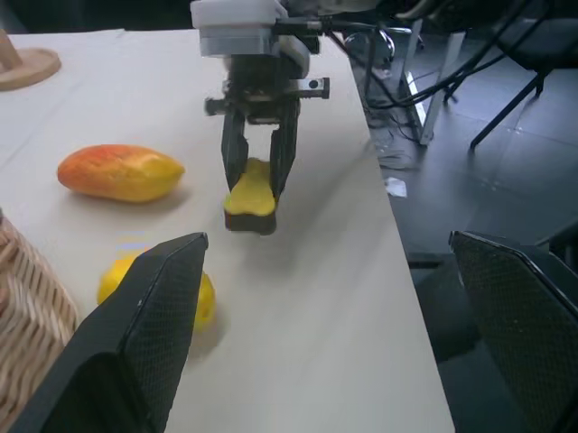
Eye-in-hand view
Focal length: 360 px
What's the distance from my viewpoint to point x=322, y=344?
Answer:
0.23m
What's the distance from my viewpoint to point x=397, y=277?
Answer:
0.27m
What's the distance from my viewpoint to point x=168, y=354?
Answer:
0.07m
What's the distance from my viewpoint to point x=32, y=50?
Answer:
0.63m
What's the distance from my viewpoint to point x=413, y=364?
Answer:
0.22m
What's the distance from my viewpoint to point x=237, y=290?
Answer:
0.26m
